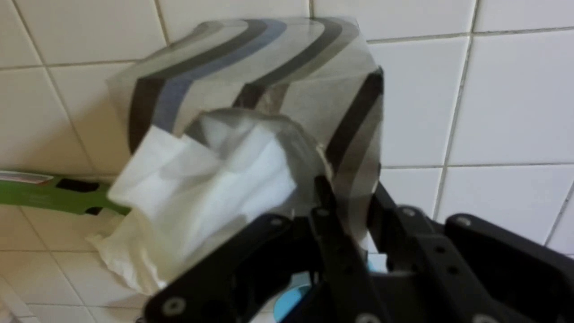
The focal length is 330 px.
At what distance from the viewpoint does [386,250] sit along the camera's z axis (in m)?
0.138

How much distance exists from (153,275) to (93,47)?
0.782 feet

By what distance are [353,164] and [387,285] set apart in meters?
0.055

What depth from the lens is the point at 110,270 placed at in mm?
418

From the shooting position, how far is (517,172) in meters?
0.289

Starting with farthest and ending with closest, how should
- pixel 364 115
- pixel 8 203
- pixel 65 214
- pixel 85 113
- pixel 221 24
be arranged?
pixel 65 214 → pixel 8 203 → pixel 85 113 → pixel 221 24 → pixel 364 115

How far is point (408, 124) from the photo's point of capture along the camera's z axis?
0.273 metres

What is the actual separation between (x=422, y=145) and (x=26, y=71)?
34.2 cm

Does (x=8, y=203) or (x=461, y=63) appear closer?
(x=461, y=63)

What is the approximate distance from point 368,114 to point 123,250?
13.18 inches

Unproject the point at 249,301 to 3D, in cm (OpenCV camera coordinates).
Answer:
(-1.2, 4.4, 10.4)

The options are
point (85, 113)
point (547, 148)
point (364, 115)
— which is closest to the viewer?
point (364, 115)

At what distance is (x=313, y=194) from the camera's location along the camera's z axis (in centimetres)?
16.4

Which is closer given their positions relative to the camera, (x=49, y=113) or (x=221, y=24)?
(x=221, y=24)

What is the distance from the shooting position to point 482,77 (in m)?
0.248

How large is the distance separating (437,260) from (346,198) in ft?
0.180

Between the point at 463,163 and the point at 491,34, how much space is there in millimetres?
108

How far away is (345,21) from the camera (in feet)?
0.749

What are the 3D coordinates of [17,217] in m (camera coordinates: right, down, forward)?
(-0.311, 0.063, 0.378)

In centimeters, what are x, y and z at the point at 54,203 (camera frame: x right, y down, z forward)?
(-23.5, 4.2, 33.2)

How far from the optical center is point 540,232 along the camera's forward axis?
324 millimetres

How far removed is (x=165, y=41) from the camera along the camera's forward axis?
253mm

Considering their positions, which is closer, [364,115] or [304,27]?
[364,115]
